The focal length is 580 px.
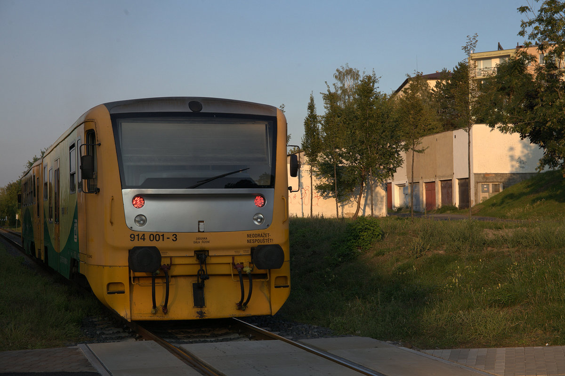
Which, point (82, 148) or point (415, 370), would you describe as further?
point (82, 148)

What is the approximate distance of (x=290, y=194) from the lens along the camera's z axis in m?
37.8

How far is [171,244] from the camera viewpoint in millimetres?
7859

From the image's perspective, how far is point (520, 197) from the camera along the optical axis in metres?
36.4

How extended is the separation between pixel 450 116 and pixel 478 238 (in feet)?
220

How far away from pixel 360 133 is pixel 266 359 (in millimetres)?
21862

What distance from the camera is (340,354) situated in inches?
262

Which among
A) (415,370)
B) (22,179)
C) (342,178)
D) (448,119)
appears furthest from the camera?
(448,119)

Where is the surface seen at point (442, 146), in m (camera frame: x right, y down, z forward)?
(12.49, -3.22, 45.38)

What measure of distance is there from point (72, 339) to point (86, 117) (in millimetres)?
3179

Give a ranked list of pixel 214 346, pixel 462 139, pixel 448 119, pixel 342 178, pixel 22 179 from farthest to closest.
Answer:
pixel 448 119
pixel 462 139
pixel 342 178
pixel 22 179
pixel 214 346

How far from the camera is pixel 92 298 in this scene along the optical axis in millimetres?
11312

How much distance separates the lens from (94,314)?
10.2 m

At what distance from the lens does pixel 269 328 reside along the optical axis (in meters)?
8.61

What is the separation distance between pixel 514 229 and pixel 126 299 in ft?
32.5

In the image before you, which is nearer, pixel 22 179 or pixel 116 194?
pixel 116 194

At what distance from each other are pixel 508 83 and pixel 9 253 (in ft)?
74.4

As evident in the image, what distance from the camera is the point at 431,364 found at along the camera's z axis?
20.1 feet

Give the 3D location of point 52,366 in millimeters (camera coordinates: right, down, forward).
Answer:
(-2394, 1865, 6043)

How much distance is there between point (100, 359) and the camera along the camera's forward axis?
6.33 m

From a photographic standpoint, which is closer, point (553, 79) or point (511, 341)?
point (511, 341)

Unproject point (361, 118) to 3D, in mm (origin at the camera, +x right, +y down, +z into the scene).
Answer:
(3560, -3156, 26203)

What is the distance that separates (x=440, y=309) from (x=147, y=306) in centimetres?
436
